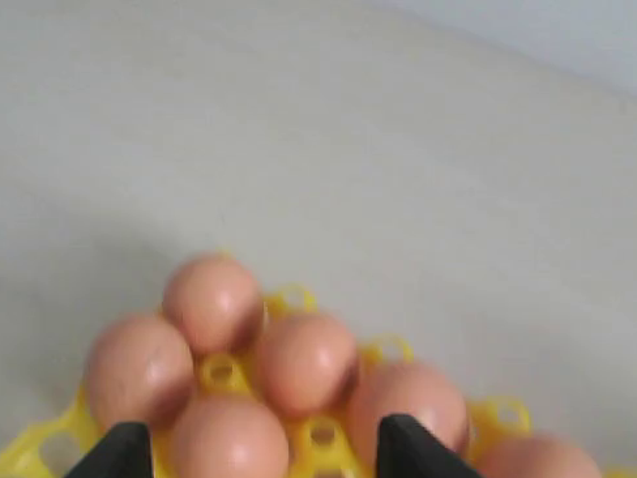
Tap the brown egg at 140,367 on its side farthest from the orange-brown egg at 415,389. Does it scoot left or right as the camera sees it?

Right.

If the orange-brown egg at 415,389 must leave the photo by the nearest side, which way does it travel, left or right?

Right.

When the brown egg at 140,367 is dragged toward the photo's centre, which side of it leads, right or left?

Right.

